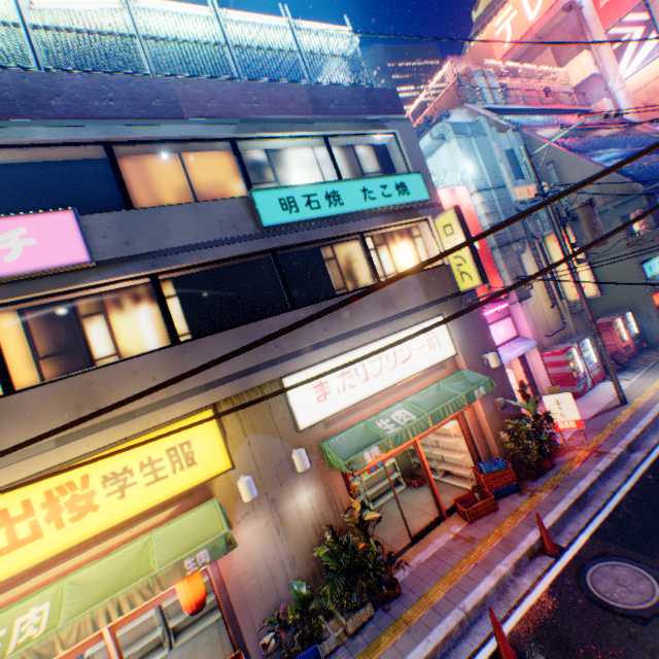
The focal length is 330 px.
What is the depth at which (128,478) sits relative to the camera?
20.1 feet

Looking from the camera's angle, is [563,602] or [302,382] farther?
[563,602]

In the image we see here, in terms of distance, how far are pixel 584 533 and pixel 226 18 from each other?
15442 mm

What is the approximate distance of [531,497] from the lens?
8734 mm

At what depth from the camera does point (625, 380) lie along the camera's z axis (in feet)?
44.7

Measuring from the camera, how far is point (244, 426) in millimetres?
7309

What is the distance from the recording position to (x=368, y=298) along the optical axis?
8.98 meters

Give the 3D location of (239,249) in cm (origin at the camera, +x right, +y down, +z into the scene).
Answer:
(-211, -187, 771)

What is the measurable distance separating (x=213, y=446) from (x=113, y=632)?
3419mm

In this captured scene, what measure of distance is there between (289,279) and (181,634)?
9439 mm

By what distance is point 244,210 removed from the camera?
794 centimetres

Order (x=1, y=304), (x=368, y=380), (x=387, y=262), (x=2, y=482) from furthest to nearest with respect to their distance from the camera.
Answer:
(x=387, y=262) → (x=368, y=380) → (x=1, y=304) → (x=2, y=482)

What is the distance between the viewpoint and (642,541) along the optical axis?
6660 millimetres

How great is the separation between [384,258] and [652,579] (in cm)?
893

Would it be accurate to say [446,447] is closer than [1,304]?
No

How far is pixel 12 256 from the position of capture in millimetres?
5801

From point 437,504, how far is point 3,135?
1286 cm

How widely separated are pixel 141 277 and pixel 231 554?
5.99 metres

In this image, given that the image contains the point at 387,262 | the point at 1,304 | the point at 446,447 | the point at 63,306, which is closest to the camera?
the point at 1,304

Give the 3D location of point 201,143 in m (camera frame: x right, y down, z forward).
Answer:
(-3.10, -4.49, 7.96)

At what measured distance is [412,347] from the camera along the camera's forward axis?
945cm

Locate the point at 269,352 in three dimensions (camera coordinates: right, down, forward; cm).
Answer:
(-138, 53, 756)

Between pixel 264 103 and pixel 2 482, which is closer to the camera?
pixel 2 482
